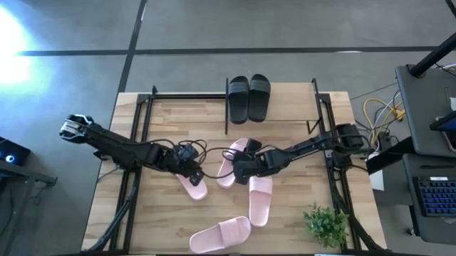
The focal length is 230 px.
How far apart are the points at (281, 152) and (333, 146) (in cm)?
16.1
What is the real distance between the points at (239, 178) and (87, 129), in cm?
54.8
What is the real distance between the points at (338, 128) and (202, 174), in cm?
47.5
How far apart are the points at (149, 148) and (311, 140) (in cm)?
50.4
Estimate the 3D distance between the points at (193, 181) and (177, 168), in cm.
12.4
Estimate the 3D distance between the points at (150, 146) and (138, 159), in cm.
5.2
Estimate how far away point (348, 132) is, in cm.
68.3
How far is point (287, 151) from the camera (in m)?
0.738
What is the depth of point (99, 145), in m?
0.791
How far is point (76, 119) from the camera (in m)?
0.706
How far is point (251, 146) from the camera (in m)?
0.907
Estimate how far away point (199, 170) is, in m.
0.814
